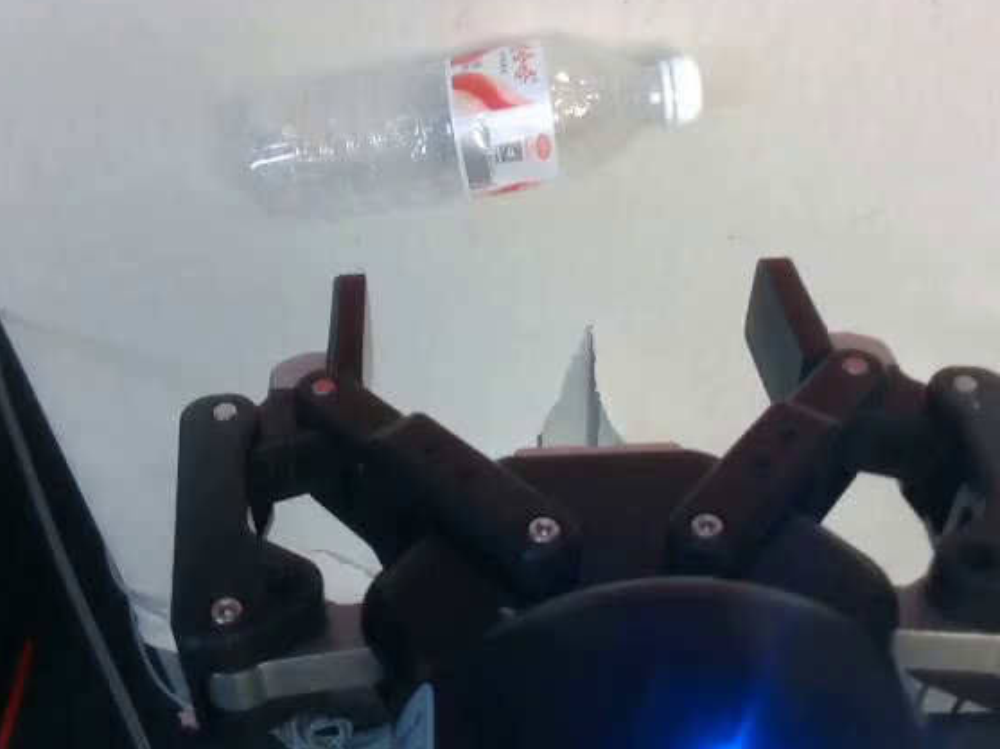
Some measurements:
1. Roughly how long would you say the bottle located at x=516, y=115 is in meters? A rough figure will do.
0.25
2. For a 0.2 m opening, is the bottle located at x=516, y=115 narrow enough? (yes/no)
yes
